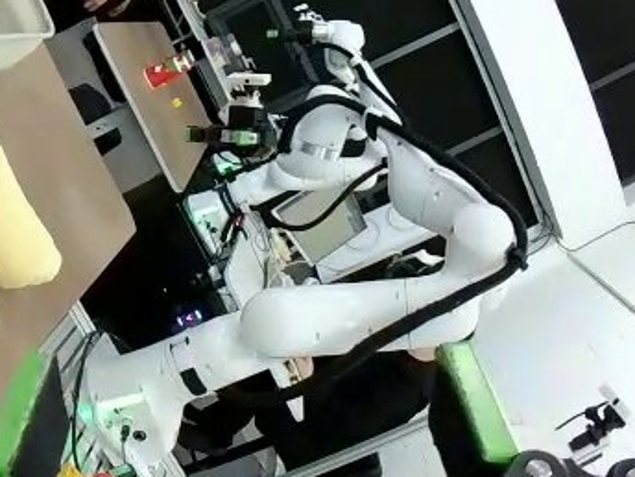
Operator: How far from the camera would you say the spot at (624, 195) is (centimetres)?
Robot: 422.0 cm
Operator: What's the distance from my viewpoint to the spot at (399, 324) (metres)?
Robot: 0.971 m
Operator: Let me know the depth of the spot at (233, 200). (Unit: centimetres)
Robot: 207.8 cm
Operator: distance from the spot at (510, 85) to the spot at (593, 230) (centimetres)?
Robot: 113.4 cm
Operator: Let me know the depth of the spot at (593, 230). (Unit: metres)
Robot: 4.270 m
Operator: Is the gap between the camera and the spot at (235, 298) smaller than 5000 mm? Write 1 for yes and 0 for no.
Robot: 1
